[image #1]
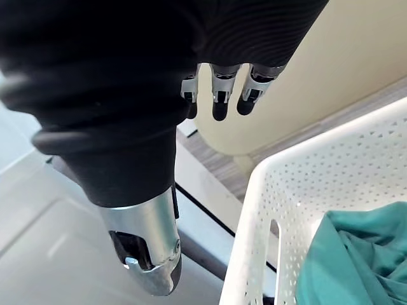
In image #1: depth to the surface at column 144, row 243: 7 cm
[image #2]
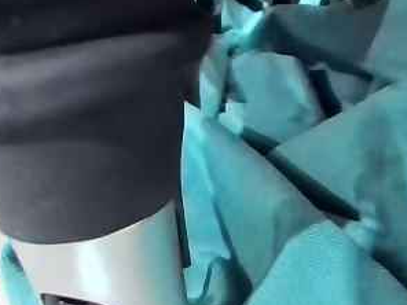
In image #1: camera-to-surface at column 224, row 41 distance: 7 cm
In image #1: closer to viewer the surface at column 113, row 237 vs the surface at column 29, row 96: the surface at column 29, row 96
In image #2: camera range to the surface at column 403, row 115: 10 cm
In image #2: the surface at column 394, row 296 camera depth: 9 cm
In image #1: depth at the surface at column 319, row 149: 21 cm
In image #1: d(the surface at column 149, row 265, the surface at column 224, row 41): 9 cm
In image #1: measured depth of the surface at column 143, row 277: 8 cm
